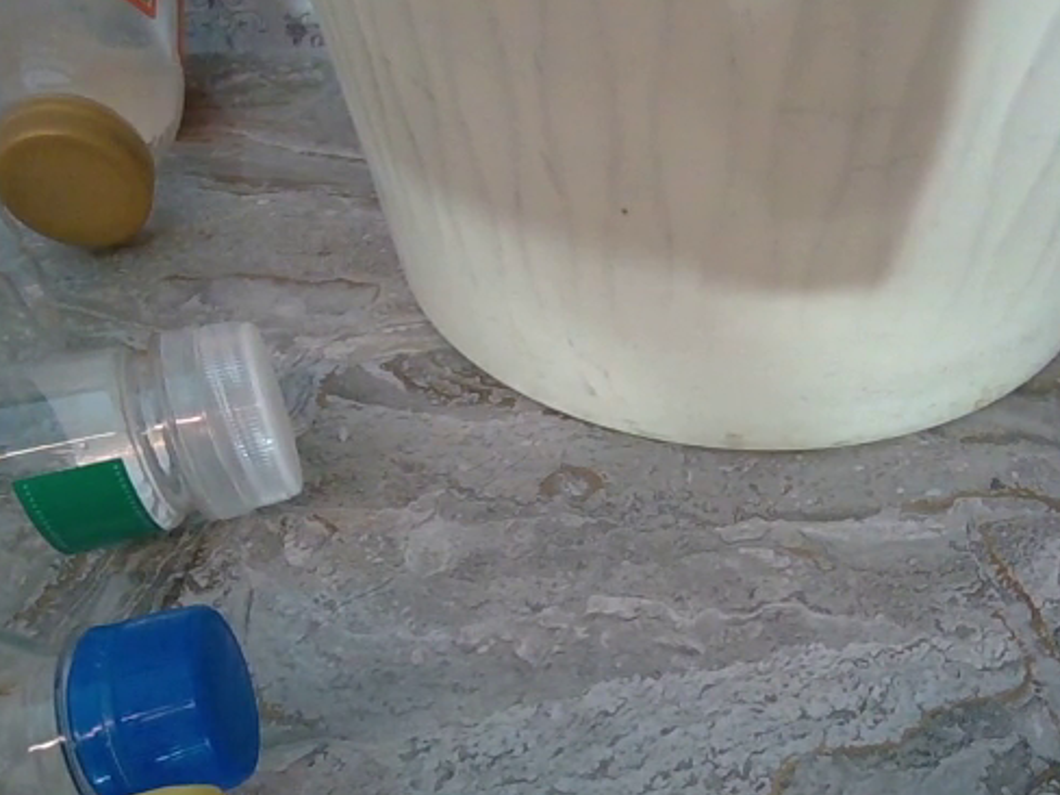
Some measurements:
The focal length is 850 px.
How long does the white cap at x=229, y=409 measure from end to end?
~3.9 cm.
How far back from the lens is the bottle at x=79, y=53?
~27.1 cm.
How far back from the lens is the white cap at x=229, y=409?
~16.6 cm.
